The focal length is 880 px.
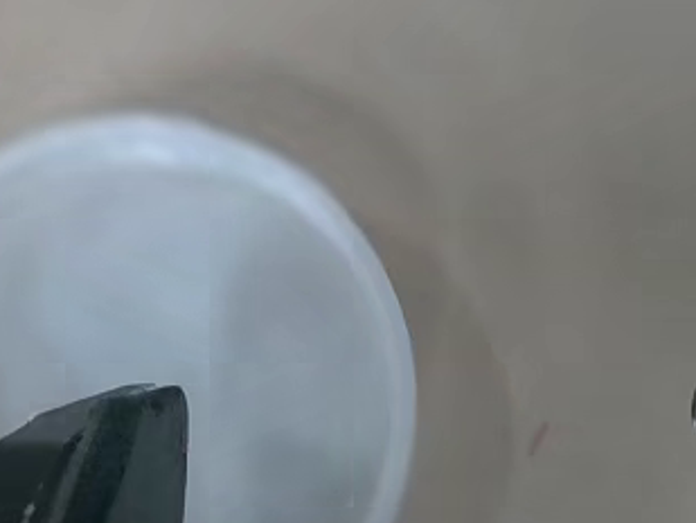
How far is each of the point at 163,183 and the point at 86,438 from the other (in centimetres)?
4.3

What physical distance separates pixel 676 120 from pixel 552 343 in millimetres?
32

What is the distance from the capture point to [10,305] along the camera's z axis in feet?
0.36

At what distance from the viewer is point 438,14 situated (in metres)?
0.12

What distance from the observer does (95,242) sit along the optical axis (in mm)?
110

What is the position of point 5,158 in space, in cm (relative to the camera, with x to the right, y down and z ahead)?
(-4.4, -1.3, 11.4)

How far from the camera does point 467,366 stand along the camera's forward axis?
0.10m

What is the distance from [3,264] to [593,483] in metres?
0.08

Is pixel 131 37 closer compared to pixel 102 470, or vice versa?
pixel 102 470

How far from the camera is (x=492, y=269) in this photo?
10.7 cm

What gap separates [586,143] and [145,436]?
6.4 cm

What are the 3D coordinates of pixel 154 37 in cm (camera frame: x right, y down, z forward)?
(-2.5, -2.9, 11.7)

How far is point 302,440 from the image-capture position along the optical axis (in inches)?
4.09

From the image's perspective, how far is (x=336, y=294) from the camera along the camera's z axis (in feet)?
0.35

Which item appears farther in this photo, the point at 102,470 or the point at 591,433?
the point at 591,433

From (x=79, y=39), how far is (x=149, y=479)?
0.06 metres

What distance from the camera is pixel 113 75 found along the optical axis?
117 millimetres

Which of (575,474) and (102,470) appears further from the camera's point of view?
(575,474)

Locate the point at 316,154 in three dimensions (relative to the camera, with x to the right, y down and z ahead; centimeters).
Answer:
(-0.4, -1.3, 11.2)

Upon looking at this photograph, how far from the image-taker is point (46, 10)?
0.12 m

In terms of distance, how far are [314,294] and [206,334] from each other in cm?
1.4
